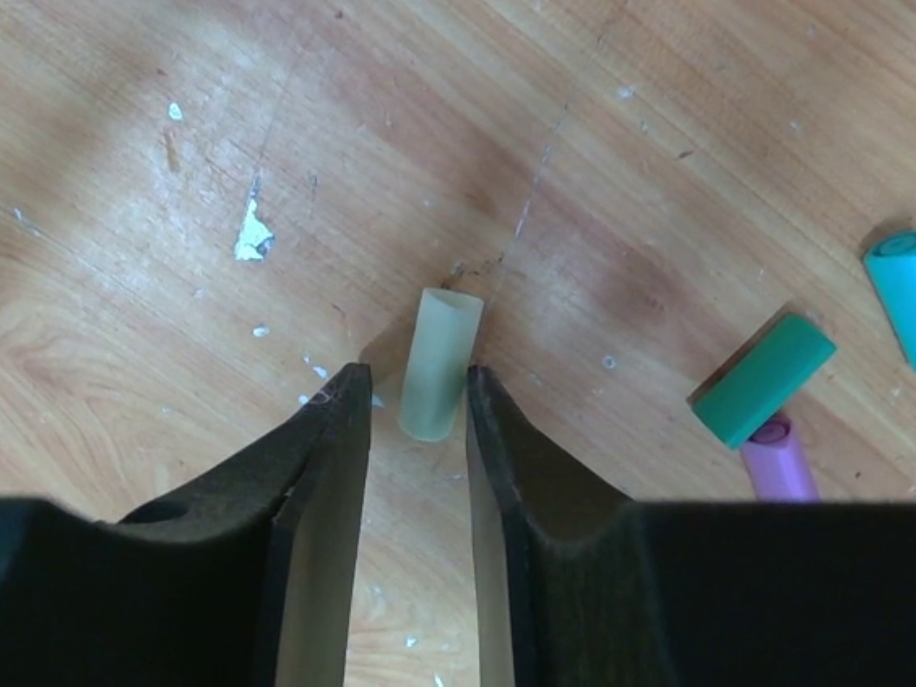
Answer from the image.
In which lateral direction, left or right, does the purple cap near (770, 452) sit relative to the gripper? right
